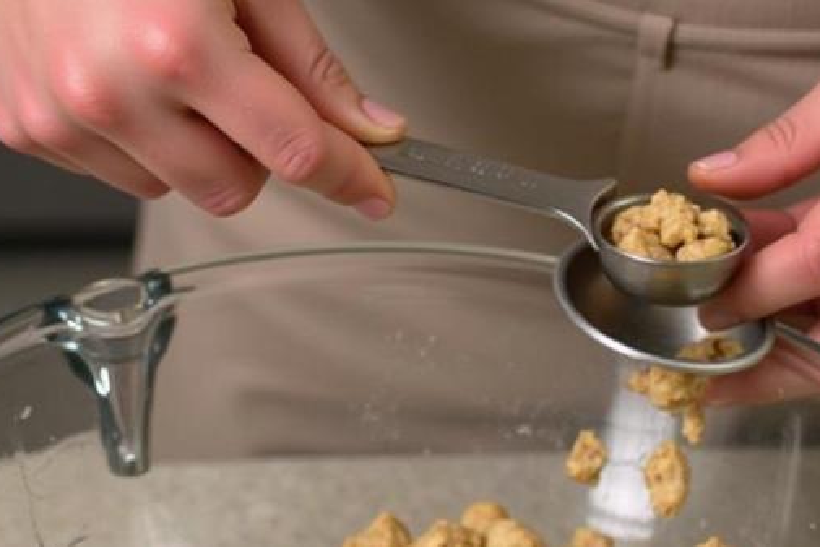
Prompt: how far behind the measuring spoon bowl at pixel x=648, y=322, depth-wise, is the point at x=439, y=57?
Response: 12.3 cm

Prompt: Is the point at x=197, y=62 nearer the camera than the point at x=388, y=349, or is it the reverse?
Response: The point at x=197, y=62

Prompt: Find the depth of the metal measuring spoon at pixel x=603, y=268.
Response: 69.5 cm

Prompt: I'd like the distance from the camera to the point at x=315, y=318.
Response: 73.8 cm

